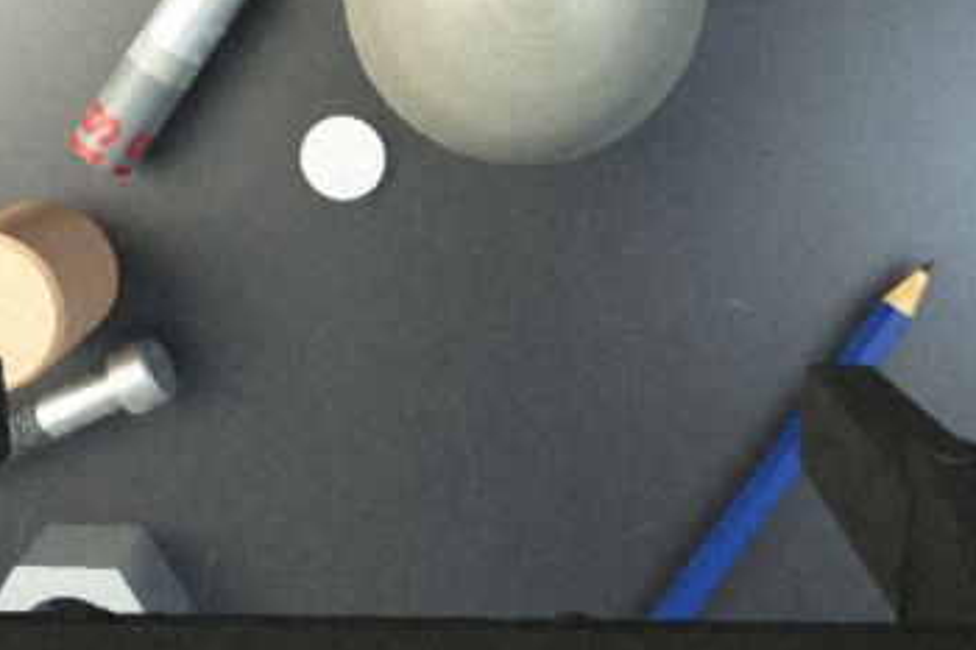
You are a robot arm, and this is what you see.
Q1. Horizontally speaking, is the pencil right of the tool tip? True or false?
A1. true

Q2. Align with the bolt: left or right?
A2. left

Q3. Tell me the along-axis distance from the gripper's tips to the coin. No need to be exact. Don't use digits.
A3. ten centimetres

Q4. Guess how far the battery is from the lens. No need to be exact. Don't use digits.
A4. twenty-three centimetres

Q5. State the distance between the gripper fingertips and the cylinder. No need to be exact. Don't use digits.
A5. ten centimetres

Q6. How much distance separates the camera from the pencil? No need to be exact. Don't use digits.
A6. twenty-five centimetres

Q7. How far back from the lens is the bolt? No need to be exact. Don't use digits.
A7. twenty-four centimetres

